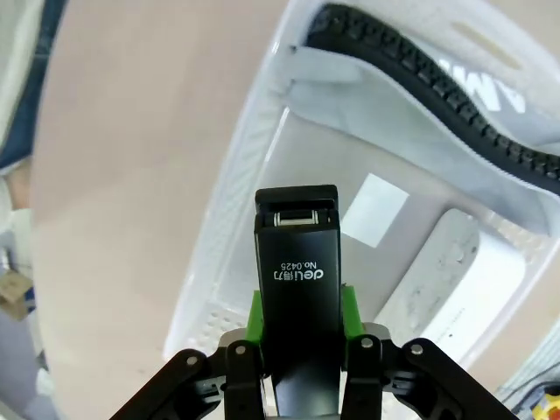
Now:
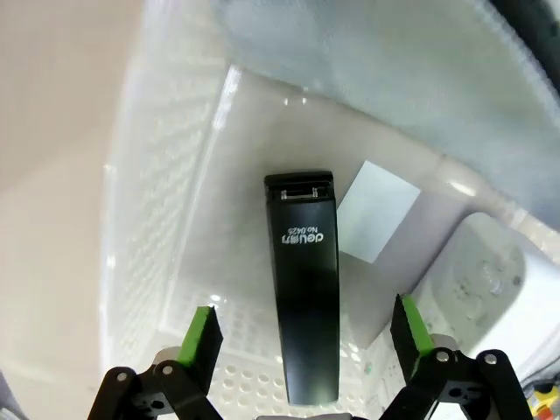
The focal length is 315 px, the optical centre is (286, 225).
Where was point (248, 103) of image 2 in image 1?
[290, 133]
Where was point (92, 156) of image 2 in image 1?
[174, 164]
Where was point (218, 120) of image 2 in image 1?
[270, 144]
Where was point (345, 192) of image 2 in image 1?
[355, 194]
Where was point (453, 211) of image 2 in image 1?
[435, 209]
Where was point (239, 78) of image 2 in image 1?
[284, 116]
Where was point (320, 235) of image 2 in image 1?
moved
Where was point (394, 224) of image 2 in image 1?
[390, 218]
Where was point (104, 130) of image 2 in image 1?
[185, 147]
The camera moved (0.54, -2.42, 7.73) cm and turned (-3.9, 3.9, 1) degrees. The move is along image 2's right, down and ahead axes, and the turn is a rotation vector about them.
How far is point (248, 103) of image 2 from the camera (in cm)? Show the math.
Match in image 1: (290, 133)
Lens distortion: too large to triangulate
Depth ~ 15.3 cm
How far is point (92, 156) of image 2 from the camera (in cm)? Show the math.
Match in image 1: (174, 164)
Lens distortion: too large to triangulate
Depth ~ 16.4 cm
